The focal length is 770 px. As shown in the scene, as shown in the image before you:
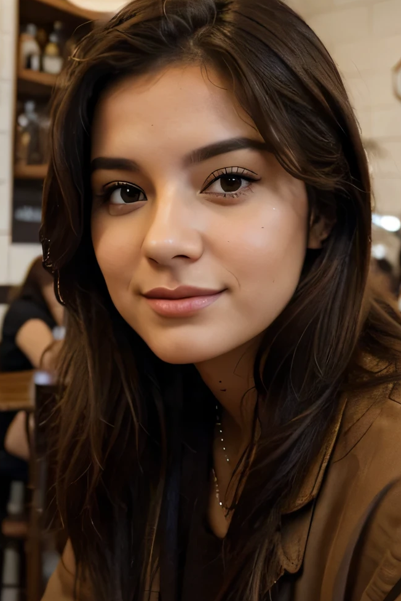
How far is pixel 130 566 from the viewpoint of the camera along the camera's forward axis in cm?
103

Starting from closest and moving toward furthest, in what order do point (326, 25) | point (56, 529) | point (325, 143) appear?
point (325, 143) < point (56, 529) < point (326, 25)

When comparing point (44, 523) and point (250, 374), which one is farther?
point (44, 523)

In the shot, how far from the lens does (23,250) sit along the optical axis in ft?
11.9

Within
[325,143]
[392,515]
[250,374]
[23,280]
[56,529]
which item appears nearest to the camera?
[392,515]

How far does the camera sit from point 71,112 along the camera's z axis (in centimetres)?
90

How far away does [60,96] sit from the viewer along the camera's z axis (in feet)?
3.09

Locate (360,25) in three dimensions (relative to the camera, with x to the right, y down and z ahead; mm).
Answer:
(1014, -1739, 4840)

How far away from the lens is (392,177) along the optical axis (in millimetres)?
4753

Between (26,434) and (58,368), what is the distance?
120cm

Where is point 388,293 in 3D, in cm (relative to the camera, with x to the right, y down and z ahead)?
(27, -1, 108)

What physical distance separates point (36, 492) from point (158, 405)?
1.02 m

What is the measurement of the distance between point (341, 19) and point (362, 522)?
4705mm

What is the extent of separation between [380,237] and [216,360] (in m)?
3.78

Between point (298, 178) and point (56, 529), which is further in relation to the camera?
point (56, 529)

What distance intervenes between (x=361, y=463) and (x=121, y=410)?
40 cm

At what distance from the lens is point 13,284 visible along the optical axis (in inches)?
141

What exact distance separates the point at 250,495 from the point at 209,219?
12.3 inches

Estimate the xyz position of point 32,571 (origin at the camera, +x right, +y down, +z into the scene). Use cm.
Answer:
(-46, 75, 212)

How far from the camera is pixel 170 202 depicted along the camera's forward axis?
82 cm

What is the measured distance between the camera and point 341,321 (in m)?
0.90

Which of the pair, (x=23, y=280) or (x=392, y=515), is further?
(x=23, y=280)

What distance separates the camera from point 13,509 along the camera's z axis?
11.2 feet
